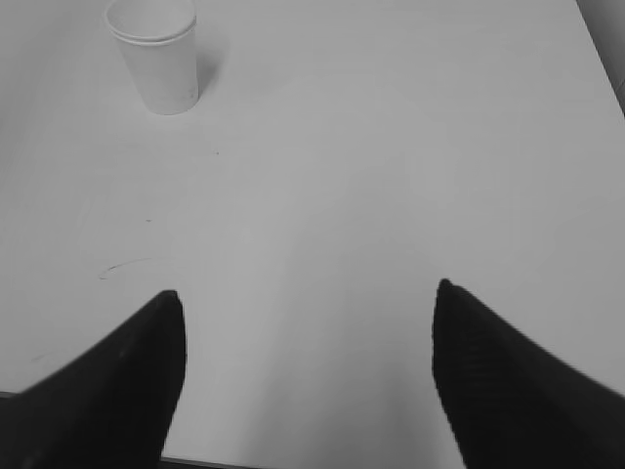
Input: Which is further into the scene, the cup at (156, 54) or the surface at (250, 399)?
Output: cup at (156, 54)
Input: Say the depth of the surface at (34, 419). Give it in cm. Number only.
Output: 6.8
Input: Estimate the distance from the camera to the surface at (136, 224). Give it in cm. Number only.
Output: 38.1
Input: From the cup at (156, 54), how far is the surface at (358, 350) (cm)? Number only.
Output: 28.7
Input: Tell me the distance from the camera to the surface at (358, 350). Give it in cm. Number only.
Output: 32.8
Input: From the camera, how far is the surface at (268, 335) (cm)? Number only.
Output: 33.1
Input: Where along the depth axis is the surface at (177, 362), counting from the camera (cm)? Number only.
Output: 11.2
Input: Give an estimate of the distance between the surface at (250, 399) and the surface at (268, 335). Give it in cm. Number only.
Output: 4.3
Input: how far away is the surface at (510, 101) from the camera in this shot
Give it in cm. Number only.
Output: 49.5
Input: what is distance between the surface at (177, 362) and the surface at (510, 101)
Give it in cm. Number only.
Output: 47.3
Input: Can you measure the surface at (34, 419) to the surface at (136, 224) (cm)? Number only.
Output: 33.0
